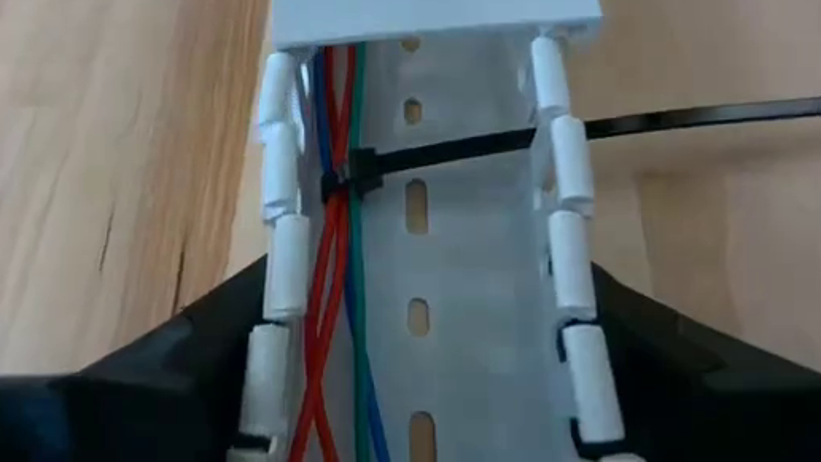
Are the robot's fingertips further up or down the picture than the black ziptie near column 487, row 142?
down
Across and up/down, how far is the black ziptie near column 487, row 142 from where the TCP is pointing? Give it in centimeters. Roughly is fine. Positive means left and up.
[-2, 2]
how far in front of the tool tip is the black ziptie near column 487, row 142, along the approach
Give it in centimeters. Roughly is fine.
2
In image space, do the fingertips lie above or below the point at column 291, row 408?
above
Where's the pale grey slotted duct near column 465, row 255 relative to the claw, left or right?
right
